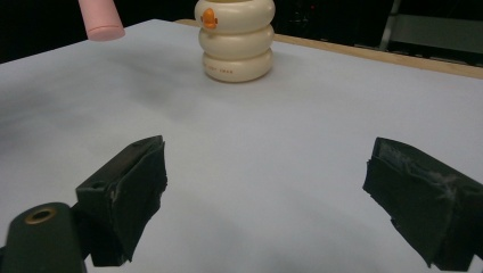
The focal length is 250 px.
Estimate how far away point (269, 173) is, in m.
0.210
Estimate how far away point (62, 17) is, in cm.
59.5
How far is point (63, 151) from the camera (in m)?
0.246
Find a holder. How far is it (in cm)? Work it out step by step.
Position in the image: (235, 39)
Edge pixels: (199, 41), (272, 41)
Size in pixels = 272 - 199 = 73 px
Physical size ≈ 9.5 cm
Distance = focal length * physical size / size in pixels = 250 * 9.5 / 73 = 32.5 cm
